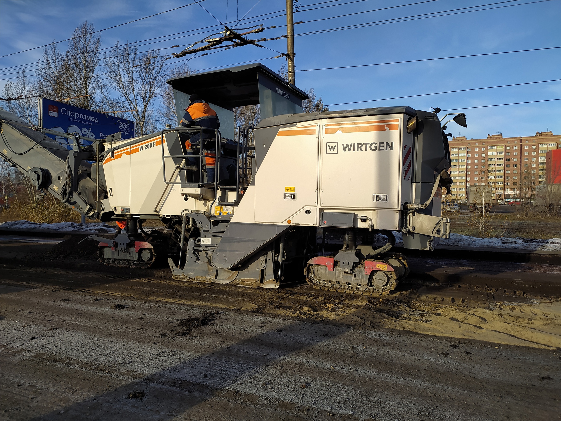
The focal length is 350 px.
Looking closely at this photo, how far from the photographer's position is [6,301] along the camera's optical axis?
17.5ft

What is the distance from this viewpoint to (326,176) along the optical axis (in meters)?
5.09

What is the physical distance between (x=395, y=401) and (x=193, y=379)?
1678 mm

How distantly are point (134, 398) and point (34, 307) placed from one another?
11.0 ft

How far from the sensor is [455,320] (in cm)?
441

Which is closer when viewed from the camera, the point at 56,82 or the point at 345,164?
the point at 345,164

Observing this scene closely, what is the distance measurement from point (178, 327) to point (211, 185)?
253cm

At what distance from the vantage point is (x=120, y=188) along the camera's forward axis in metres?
7.41

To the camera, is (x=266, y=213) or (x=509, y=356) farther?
(x=266, y=213)

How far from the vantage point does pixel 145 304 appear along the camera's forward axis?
5168 millimetres

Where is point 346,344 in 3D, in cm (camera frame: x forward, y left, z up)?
(377, -71, -144)

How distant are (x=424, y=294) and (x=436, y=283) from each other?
972mm

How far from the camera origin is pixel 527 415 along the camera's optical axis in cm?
252

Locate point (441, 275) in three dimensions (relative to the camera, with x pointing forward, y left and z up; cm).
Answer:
(671, -309, -124)

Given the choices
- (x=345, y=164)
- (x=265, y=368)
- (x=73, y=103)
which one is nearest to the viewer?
(x=265, y=368)

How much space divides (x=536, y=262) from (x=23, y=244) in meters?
15.0

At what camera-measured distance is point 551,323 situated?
14.2ft

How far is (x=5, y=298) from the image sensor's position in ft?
18.0

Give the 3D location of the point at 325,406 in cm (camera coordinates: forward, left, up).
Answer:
(264, -34, -148)

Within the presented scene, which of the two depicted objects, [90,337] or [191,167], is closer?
[90,337]

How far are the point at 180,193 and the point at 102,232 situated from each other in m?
9.39

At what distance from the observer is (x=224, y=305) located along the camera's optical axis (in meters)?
5.13

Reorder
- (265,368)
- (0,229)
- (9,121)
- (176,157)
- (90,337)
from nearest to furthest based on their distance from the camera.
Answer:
(265,368) → (90,337) → (176,157) → (9,121) → (0,229)
